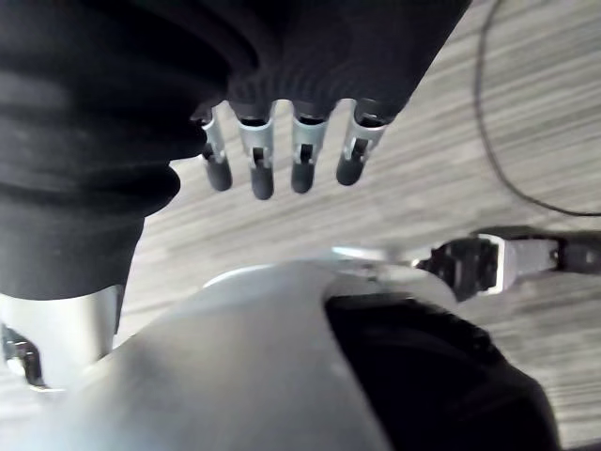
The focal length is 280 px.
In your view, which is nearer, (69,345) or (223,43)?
(223,43)

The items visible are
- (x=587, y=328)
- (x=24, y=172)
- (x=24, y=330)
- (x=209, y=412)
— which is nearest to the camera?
(x=24, y=172)

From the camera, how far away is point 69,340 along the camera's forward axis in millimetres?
129

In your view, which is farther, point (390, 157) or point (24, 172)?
point (390, 157)

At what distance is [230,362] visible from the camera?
89 mm

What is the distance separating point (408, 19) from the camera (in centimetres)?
6.0

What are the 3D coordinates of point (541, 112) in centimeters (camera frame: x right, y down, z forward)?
(41.8, -20.8, 47.2)

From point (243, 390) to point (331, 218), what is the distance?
51.3 cm

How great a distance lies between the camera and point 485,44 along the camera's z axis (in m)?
0.503

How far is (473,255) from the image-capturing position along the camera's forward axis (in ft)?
1.258

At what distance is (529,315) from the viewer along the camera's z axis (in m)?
0.467

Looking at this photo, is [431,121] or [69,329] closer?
[69,329]

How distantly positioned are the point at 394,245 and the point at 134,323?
0.668 meters

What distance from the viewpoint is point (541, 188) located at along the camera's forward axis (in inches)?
18.40

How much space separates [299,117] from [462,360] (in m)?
0.115

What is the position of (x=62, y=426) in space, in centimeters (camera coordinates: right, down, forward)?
(-7.9, 6.5, 9.6)

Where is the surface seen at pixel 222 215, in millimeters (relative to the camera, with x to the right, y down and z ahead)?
(-166, -48, 667)

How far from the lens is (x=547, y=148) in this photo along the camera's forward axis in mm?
466

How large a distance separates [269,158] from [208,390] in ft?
0.405

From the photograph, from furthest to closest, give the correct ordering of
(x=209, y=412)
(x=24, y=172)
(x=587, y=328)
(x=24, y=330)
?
(x=587, y=328)
(x=24, y=330)
(x=209, y=412)
(x=24, y=172)

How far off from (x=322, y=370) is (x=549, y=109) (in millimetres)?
619

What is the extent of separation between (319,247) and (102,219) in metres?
0.528

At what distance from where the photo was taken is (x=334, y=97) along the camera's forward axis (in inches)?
3.16
